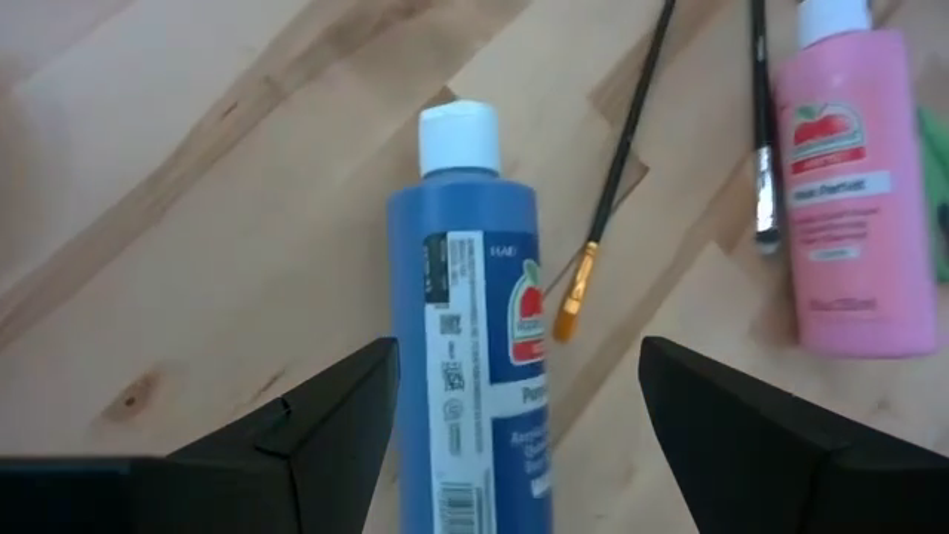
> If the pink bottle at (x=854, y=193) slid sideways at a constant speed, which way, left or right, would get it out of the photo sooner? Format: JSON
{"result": "right"}
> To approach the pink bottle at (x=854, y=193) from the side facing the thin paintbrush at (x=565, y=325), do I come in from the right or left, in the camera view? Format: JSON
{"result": "left"}
